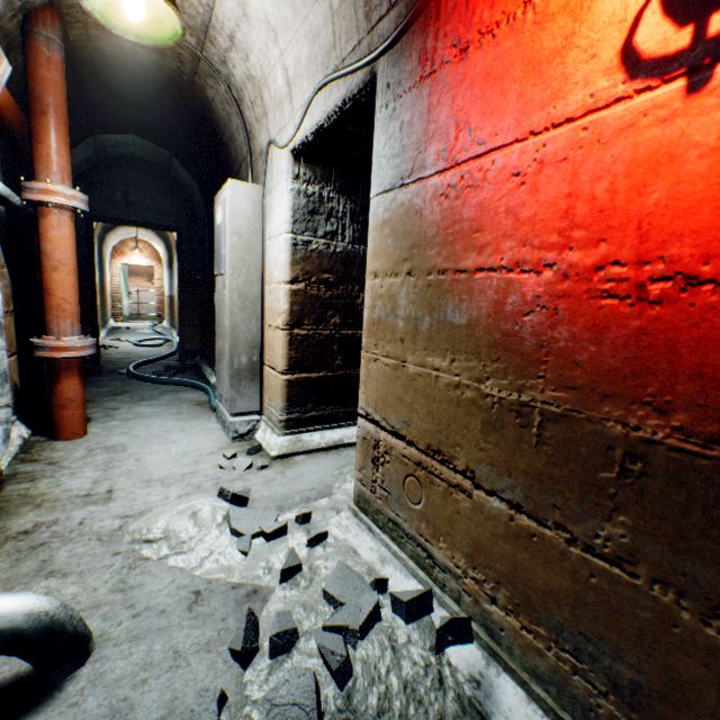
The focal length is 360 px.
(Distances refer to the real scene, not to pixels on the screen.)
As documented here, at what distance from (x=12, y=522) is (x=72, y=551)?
0.46 meters

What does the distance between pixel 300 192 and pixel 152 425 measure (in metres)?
2.32

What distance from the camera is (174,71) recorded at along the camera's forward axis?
3068 millimetres

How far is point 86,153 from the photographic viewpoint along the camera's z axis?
459cm

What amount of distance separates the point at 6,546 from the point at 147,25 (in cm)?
274

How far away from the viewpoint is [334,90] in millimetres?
1803

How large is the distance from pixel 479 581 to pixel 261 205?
272cm

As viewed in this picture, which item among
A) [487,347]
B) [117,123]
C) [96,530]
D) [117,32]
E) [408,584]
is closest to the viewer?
[487,347]

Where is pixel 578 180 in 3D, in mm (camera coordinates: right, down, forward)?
(506, -415, 833)

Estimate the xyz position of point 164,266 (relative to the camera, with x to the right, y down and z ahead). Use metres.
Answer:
(-7.08, -3.41, 13.06)

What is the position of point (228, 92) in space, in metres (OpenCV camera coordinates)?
(-1.03, -2.09, 2.82)

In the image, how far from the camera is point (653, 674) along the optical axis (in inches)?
29.1

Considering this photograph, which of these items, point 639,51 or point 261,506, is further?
point 261,506

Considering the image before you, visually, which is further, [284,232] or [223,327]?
[223,327]

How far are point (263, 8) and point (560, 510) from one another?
283 centimetres

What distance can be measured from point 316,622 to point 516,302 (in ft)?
4.05

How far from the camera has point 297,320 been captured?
2633 millimetres

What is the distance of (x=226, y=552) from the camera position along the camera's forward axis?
5.24ft

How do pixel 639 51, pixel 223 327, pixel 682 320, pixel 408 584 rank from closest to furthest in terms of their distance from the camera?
1. pixel 682 320
2. pixel 639 51
3. pixel 408 584
4. pixel 223 327

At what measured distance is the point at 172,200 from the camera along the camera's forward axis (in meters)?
5.63

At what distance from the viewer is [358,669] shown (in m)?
1.07

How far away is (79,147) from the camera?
170 inches
